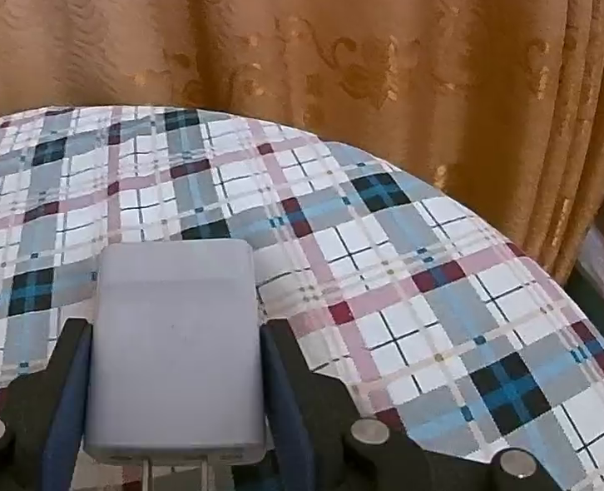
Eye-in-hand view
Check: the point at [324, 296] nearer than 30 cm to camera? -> Yes
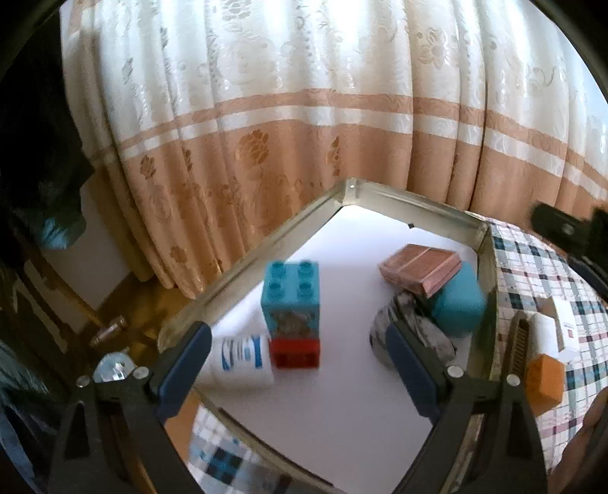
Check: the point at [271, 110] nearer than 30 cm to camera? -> No
